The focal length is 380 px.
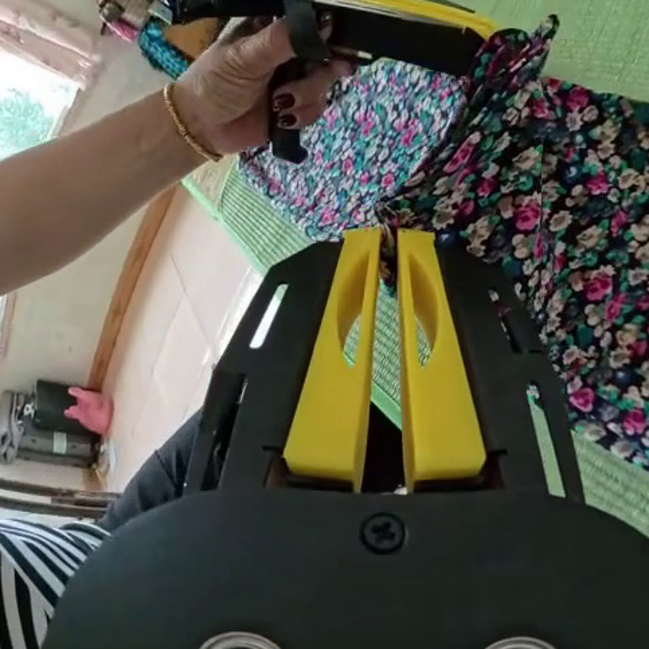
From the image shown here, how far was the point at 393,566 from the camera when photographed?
1.88 inches

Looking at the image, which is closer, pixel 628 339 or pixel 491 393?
pixel 491 393

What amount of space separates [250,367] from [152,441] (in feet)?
8.611

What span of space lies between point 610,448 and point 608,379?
51mm

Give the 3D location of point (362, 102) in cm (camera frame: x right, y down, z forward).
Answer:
(4.7, -31.3, 47.7)

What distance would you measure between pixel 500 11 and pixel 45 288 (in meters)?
3.680

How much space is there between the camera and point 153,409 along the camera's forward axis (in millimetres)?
2371

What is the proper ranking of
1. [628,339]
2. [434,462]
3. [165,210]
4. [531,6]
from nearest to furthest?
[434,462] < [628,339] < [531,6] < [165,210]

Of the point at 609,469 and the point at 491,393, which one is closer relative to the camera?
the point at 491,393

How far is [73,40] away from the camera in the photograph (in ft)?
6.162

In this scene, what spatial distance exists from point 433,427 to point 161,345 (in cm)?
259.7

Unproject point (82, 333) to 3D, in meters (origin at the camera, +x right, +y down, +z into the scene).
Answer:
(-2.297, 0.181, 3.285)

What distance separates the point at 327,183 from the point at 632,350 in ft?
1.386

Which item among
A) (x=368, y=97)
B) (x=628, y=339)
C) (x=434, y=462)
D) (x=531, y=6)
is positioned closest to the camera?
(x=434, y=462)

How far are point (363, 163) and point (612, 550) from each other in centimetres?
47.8

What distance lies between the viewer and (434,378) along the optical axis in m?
0.076

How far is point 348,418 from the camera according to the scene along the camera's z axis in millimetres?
73

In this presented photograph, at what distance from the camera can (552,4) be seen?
27.8cm

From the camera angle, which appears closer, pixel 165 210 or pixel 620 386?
pixel 620 386

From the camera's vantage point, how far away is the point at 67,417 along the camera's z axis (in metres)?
3.040

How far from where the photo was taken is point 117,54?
6.995ft

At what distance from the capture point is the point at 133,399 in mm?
2706

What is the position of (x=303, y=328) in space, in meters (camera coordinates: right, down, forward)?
(-0.005, 0.001, 0.088)
